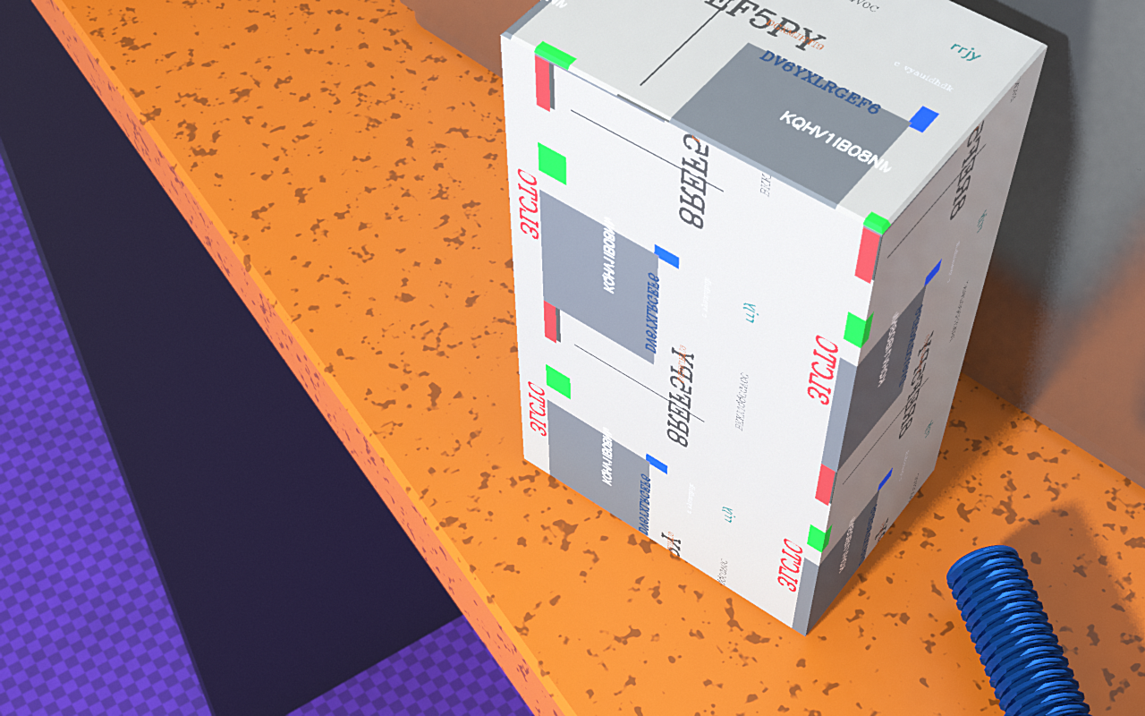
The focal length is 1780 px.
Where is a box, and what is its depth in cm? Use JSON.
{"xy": [754, 263], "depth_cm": 36.8}
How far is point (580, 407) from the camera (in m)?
0.455
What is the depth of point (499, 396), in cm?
50.9
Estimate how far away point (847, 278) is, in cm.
35.2
